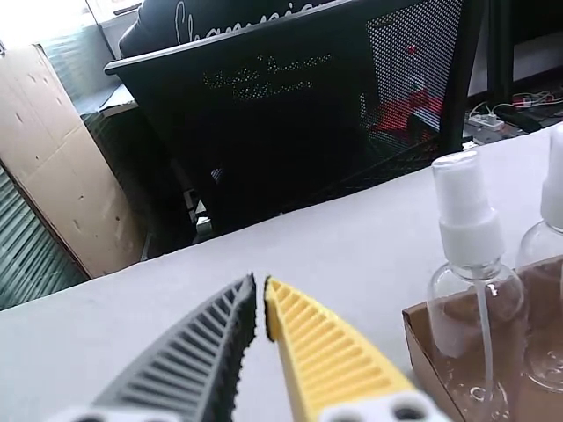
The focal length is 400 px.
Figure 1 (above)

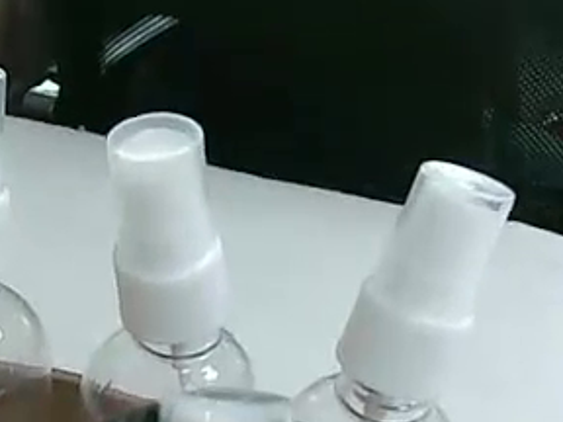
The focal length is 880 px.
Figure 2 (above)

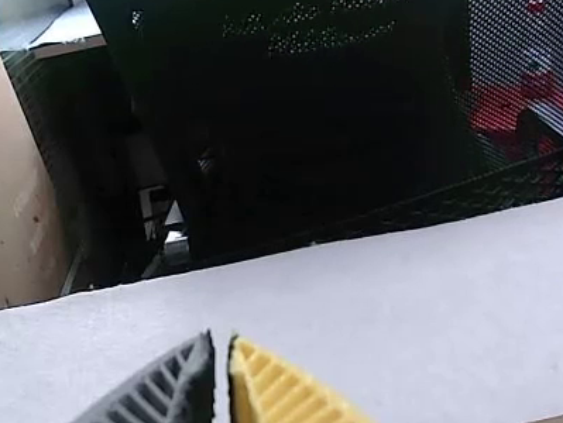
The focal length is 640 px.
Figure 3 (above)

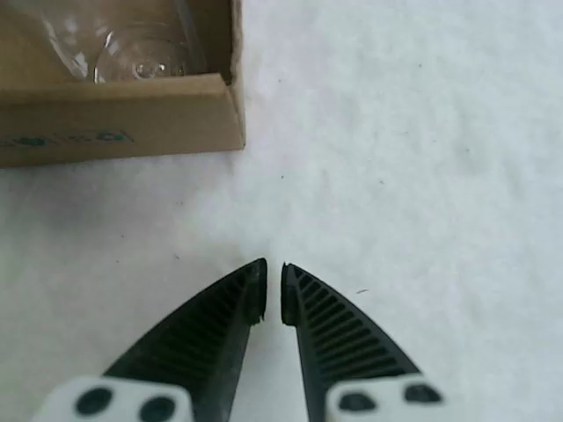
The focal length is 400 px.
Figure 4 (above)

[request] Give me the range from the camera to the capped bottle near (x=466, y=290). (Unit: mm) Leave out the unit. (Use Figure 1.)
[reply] 168
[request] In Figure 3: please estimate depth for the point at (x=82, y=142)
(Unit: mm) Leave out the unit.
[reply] 1421
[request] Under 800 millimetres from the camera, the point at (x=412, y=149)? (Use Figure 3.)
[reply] yes
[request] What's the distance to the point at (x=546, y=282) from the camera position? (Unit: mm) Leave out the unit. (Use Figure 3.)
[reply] 374
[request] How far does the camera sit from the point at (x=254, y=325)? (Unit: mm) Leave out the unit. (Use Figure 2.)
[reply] 357
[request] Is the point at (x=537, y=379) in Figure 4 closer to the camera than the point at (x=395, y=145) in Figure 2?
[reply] yes
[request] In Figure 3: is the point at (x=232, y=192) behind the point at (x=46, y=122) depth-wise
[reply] no
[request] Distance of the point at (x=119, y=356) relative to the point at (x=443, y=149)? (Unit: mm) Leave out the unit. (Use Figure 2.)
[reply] 436
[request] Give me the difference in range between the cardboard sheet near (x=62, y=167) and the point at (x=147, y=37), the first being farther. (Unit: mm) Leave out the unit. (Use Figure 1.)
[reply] 216
